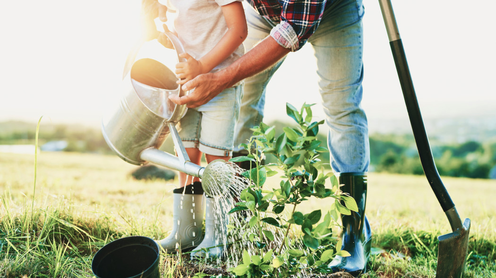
Input: Depth estimate for the white rubber boot at (185, 218), please. [meters] No need to be exact. Just the number.
Output: 1.6
Input: What distance is the rolled cuff at (285, 36) from the camera at? [meters] No need to be exact. Just the number.
Output: 1.4
Input: Estimate depth: the green rubber boot at (354, 227). [meters] No need to be exact. Just the number.
Output: 1.5
Input: If you stretched a string from the white rubber boot at (185, 218) straight to the rolled cuff at (285, 36), how long would it be? [meters] No need to be exact. Just the number.
Output: 0.7
Input: Quick one: depth of point (358, 161)? [meters] No need to be exact. Just the number.
Output: 1.6
